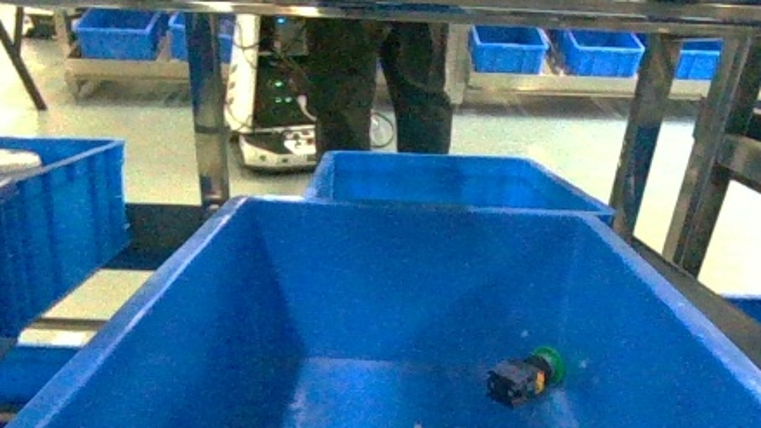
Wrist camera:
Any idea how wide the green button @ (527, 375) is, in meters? 0.041 m.
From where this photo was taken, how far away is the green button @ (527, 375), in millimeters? 651 mm.
